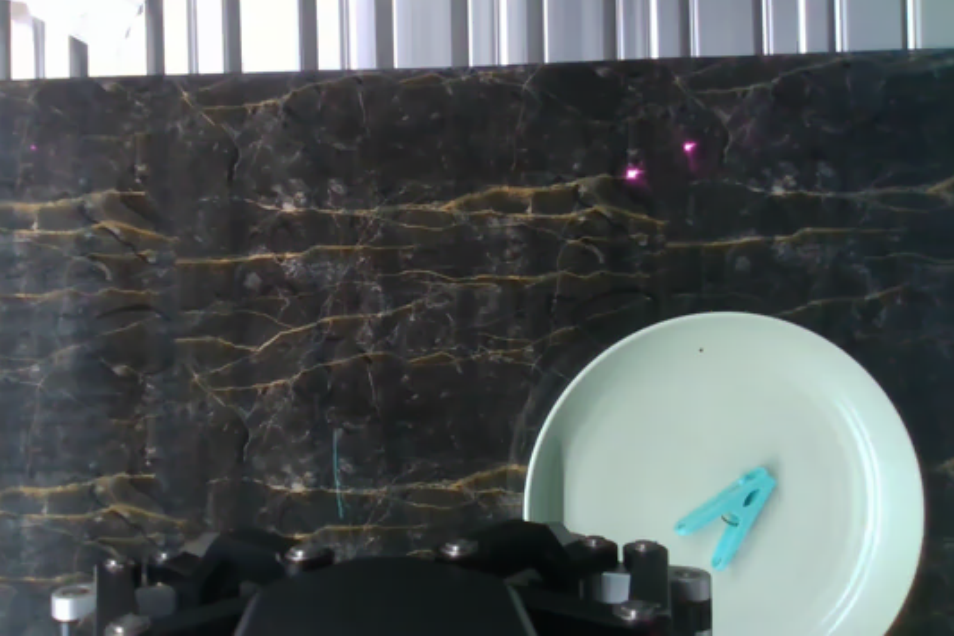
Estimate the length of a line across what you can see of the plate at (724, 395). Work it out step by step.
Physical size ≈ 19.1 cm
Opposite edges: (582, 372), (913, 572)
Apparent size = √((913 - 582)² + (572 - 372)²) = 387 px
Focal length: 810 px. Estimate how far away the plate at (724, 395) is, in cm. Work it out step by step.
Depth = focal length · physical size / apparent size = 810 · 19.1 / 387 = 40.0 cm
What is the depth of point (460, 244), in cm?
42.2
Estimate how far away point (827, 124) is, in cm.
42.5
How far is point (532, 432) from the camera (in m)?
0.423
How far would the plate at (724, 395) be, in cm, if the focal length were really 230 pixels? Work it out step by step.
Depth = focal length · physical size / apparent size = 230 · 19.1 / 387 = 11.4 cm
